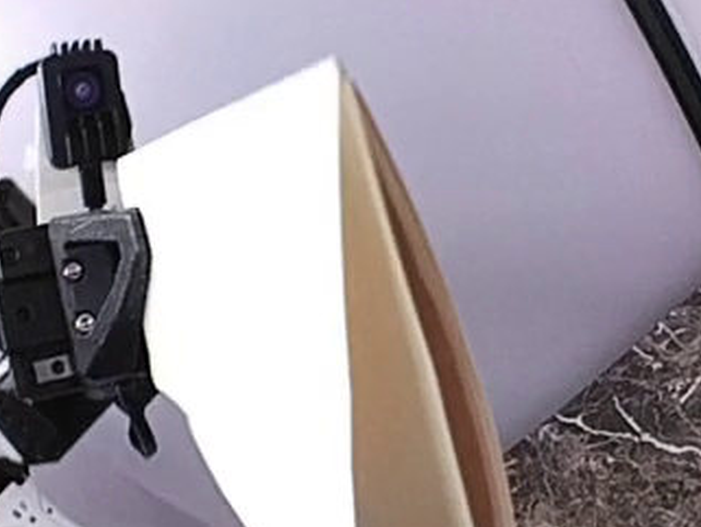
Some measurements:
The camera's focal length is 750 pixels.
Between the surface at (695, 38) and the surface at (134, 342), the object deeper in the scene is the surface at (695, 38).
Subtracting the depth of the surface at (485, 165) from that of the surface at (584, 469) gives -10.9cm.
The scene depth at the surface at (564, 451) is 72.5cm.
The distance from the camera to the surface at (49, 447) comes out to 40.4cm.
